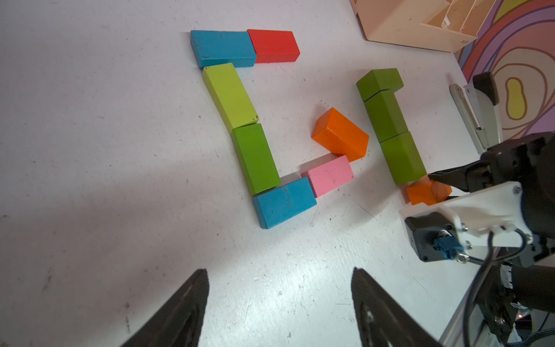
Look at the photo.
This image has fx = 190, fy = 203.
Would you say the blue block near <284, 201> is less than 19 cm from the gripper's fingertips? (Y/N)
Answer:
Y
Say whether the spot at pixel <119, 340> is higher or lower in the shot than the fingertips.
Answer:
lower
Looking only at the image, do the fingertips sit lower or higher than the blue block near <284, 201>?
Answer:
lower
